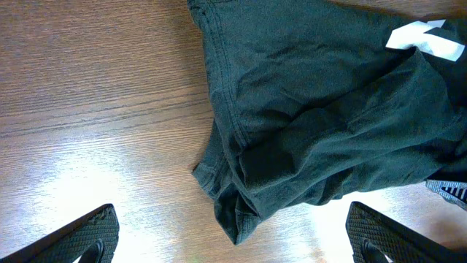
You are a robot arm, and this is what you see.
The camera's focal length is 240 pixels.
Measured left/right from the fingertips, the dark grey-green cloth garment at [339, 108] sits 3.5 in to the right.
